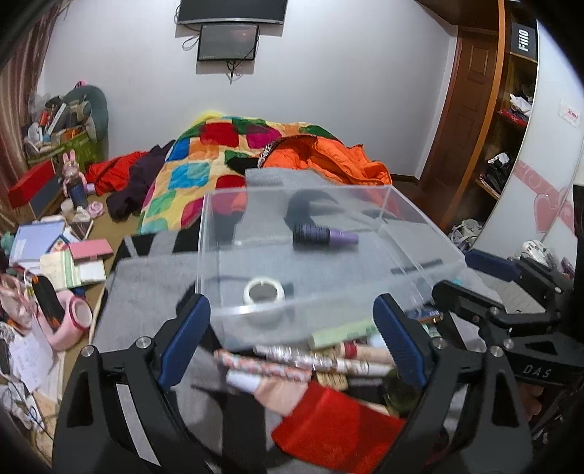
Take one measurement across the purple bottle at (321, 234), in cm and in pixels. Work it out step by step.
Real span ~ 8.9 cm
Edges: (292, 233), (358, 237)
Apparent span = sqrt((358 - 292)**2 + (237 - 233)**2) = 66 px
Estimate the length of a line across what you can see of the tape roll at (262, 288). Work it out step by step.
Real span ~ 3.6 cm
Edges: (244, 291), (283, 287)
Apparent span = sqrt((283 - 244)**2 + (291 - 287)**2) = 39 px
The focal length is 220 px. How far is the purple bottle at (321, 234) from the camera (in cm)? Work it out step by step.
Depth = focal length * real span / apparent span = 220 * 8.9 / 66 = 29.7 cm
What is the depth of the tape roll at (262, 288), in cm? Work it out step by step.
Depth = focal length * real span / apparent span = 220 * 3.6 / 39 = 20.3 cm
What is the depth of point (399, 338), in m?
0.080
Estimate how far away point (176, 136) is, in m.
1.460
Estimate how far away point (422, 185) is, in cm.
220.0
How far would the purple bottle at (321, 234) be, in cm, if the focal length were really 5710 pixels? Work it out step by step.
Depth = focal length * real span / apparent span = 5710 * 8.9 / 66 = 770.0 cm
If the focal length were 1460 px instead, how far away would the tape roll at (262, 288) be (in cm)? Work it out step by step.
Depth = focal length * real span / apparent span = 1460 * 3.6 / 39 = 134.8 cm
